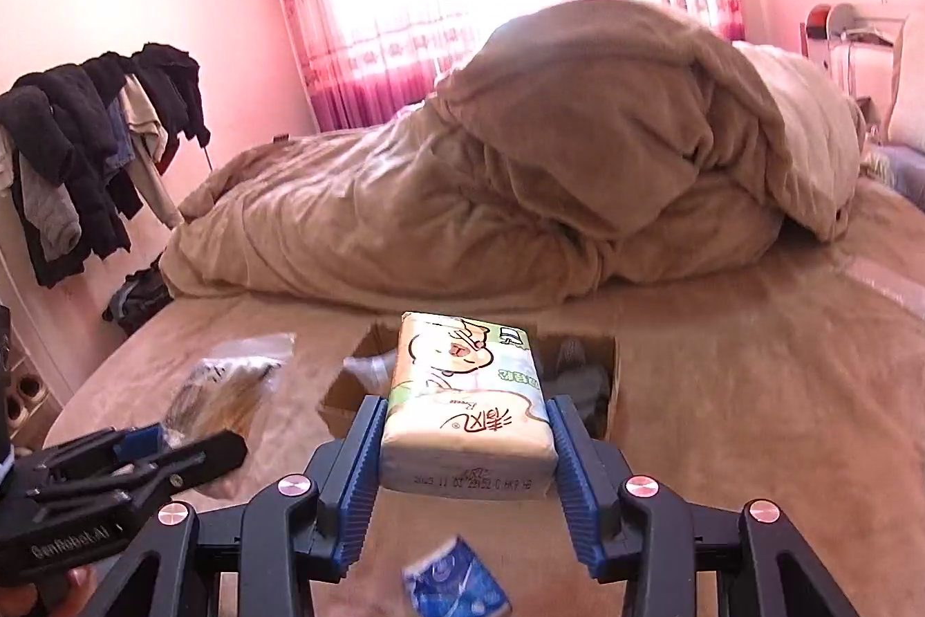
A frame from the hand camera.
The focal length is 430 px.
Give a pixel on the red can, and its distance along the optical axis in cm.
This photo doesn't show any red can.
Locate a cardboard box and estimate the distance from the camera (cm).
(608, 387), 33.3 cm
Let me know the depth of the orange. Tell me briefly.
I can't spot any orange.
I'm about to grab the tissue pack @ (470, 408). How wide is it? Answer in a sentence.
The width across the tissue pack @ (470, 408) works out to 4.4 cm.
Find the blue packet and give the pixel.
(458, 598)
